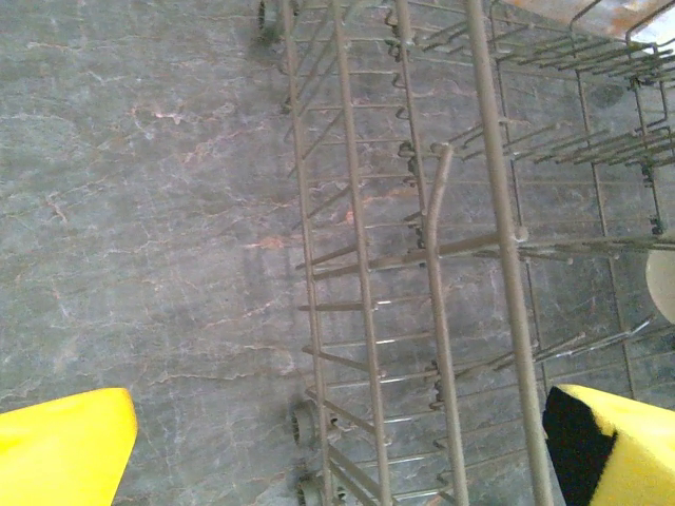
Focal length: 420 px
<question>Is point (415, 383) farther from the camera than point (630, 431)? Reply YES or NO.</question>
<answer>YES.</answer>
<question>Say how far point (630, 431) is from point (419, 431). Reply in plain English.</question>
<answer>A string stretched from point (630, 431) to point (419, 431) would measure 317 mm.</answer>
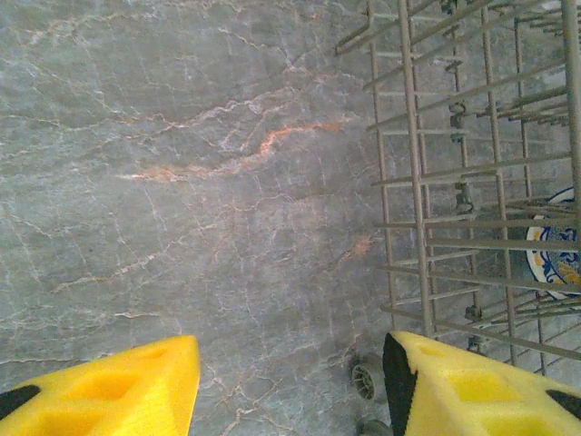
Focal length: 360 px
<question>Is point (475, 198) farther from the camera than point (349, 288)? Reply YES or NO.</question>
<answer>YES.</answer>
<question>Say how far point (42, 54) is from point (475, 198). Reply in plain English.</question>
<answer>A string stretched from point (42, 54) to point (475, 198) would measure 388 mm.</answer>
